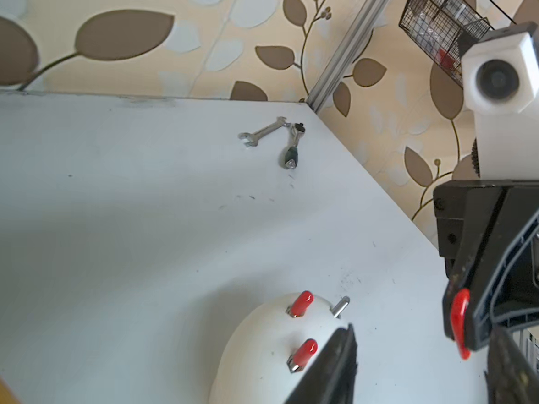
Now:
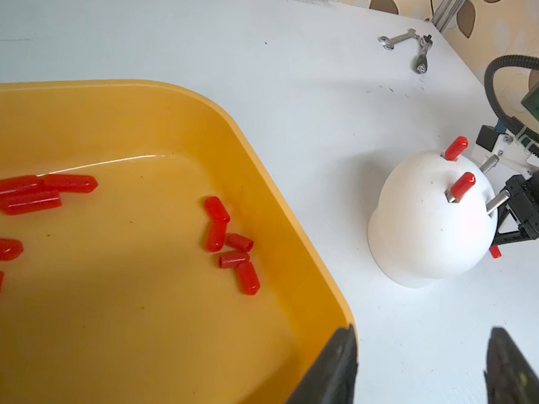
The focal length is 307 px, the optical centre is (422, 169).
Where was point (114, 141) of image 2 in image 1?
out of view
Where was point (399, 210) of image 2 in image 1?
[237, 391]
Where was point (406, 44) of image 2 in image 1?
[274, 136]
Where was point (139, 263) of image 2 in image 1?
out of view
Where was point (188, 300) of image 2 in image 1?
out of view
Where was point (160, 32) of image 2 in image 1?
out of view
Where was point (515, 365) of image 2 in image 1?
on the gripper
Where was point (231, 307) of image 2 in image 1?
out of view
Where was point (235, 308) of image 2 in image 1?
out of view
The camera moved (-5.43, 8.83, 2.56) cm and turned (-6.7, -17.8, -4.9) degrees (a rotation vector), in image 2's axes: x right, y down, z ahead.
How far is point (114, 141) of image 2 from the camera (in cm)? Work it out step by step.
In image 1: out of view, so can't triangulate
Depth by eye: about 22.1 cm
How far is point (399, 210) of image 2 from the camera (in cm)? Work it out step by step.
In image 1: (237, 391)
Lens distortion: small, but non-square pixels can throw off triangulation
Depth by eye: about 26.5 cm
